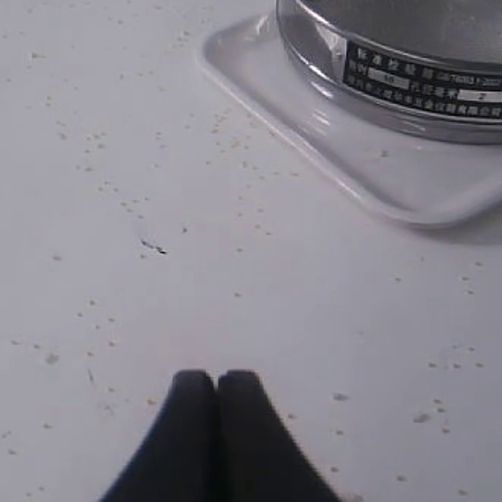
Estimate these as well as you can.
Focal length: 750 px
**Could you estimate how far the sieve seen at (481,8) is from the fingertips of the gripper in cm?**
37.9 cm.

